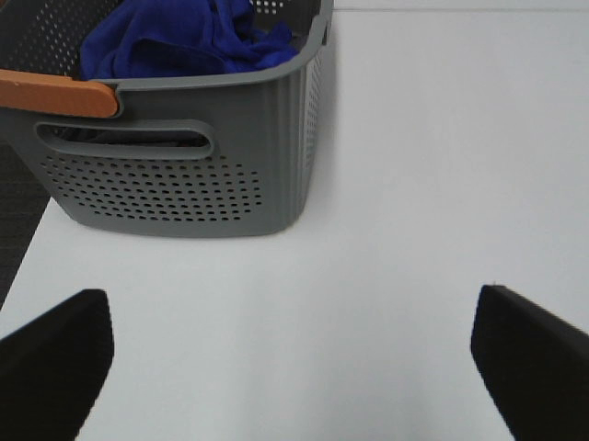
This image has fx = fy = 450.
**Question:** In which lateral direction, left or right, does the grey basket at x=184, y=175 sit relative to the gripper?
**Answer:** left

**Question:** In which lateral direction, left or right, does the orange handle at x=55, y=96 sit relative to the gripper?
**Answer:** left

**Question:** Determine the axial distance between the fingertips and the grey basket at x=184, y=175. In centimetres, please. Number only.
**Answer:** 22.8

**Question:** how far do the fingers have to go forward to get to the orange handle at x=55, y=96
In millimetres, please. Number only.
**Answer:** 175

